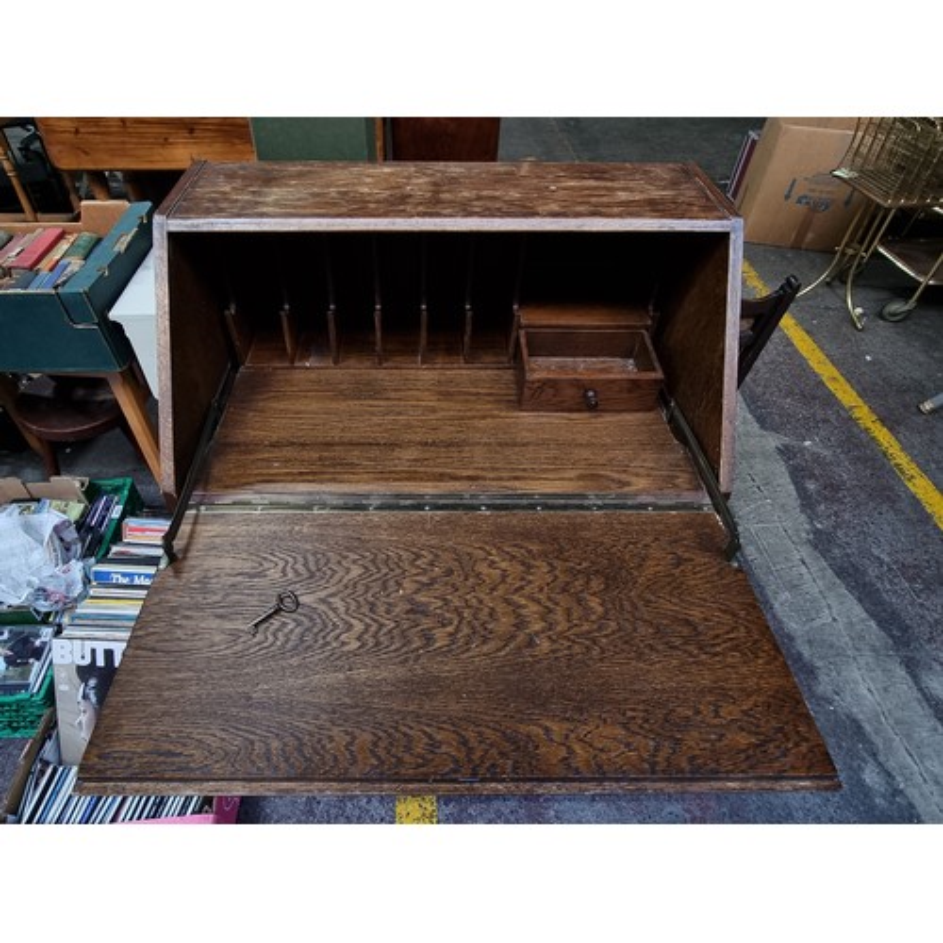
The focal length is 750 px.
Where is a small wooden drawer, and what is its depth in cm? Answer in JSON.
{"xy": [587, 370], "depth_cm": 102.9}
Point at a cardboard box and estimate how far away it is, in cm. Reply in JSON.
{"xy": [798, 185], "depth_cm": 220.7}
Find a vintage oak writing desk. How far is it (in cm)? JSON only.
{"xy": [447, 491], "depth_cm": 91.8}
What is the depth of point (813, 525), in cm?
146.2
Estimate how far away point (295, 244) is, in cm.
104.8
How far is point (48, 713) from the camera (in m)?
1.109
